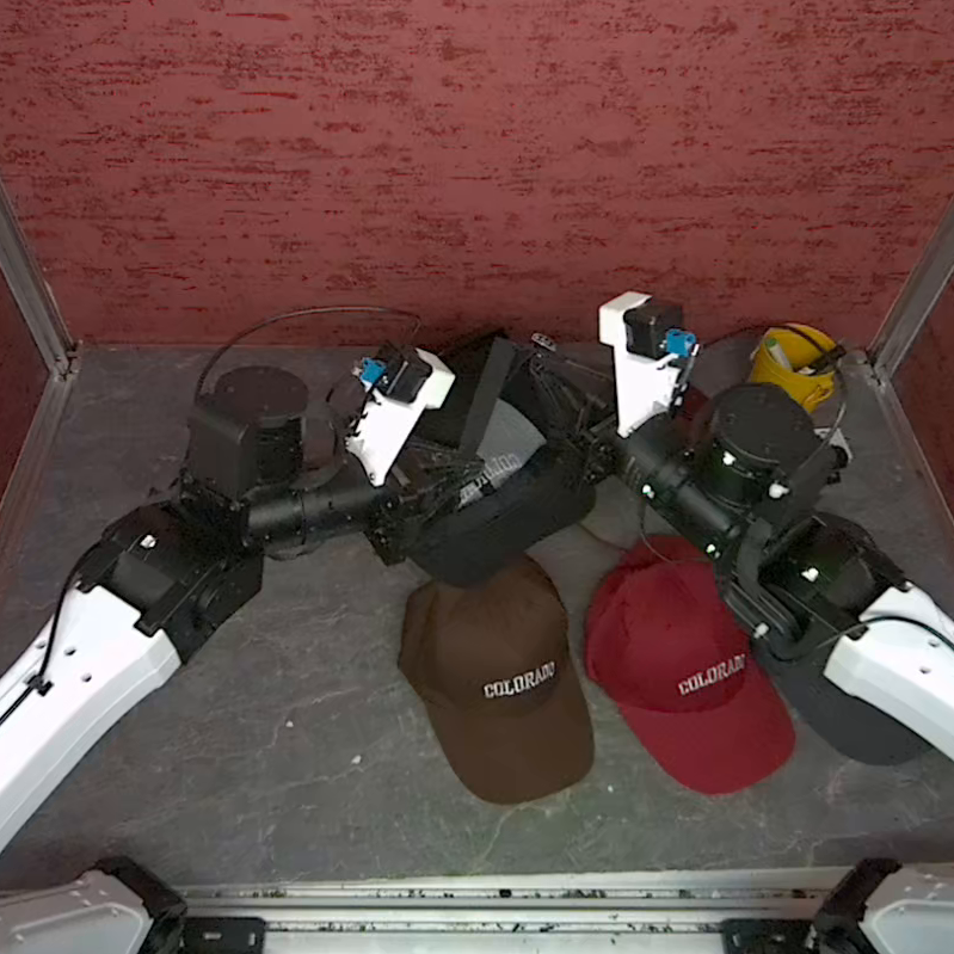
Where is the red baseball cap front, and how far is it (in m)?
(675, 660), 0.856 m
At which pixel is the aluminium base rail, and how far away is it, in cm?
(466, 951), 77.0 cm
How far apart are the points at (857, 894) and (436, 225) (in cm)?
82.0
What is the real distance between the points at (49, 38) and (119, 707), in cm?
75.9
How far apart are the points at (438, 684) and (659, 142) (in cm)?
65.7
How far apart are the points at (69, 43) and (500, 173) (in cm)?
49.4
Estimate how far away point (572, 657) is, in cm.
93.5
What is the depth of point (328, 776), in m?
0.862
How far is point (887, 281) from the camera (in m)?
1.179
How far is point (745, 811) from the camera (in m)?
0.848
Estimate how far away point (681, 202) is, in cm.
106.5
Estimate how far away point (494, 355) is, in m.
0.638
